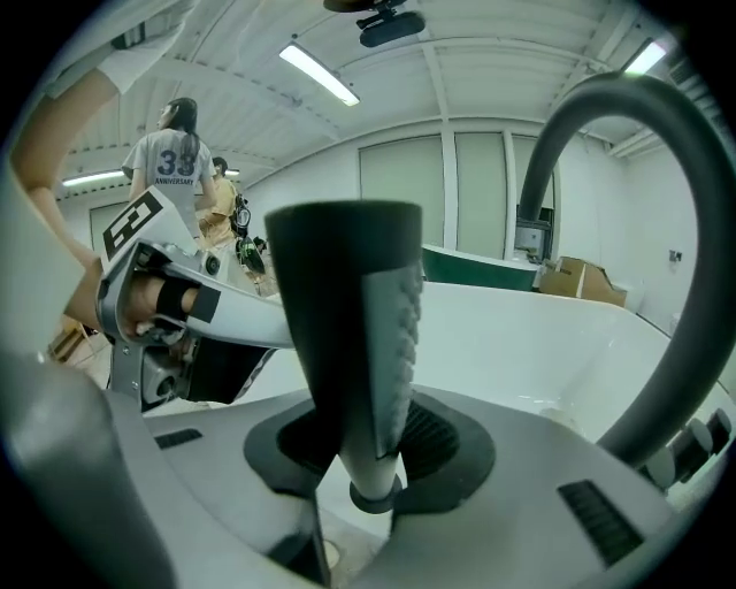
Depth-wise, of point [343, 147] and point [430, 160], the nearer is point [430, 160].
Depth-wise, of point [505, 208] and point [266, 186], the nearer is point [505, 208].
Depth-wise, of point [421, 200] and point [491, 226], the nearer is point [491, 226].
The range from the camera to point [496, 333] is 2.0 ft.
The distance from point [421, 200] to point [491, 226] is 4.0 ft.
A string stretched from point [496, 333] to point [343, 147] would measure 12.8 ft.
The Euclidean distance from point [430, 160] to point [266, 186] measures 13.9 ft.
